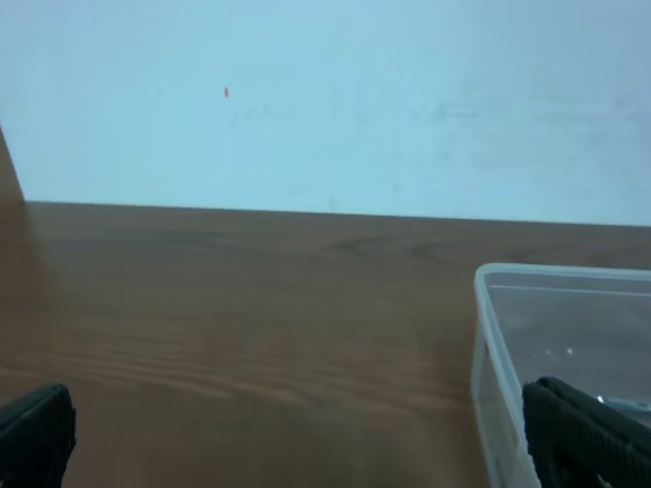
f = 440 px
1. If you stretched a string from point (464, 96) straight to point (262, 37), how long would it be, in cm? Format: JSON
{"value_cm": 25.3}
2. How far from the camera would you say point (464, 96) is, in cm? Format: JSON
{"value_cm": 52.7}
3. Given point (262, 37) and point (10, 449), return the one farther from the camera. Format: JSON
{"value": "point (262, 37)"}
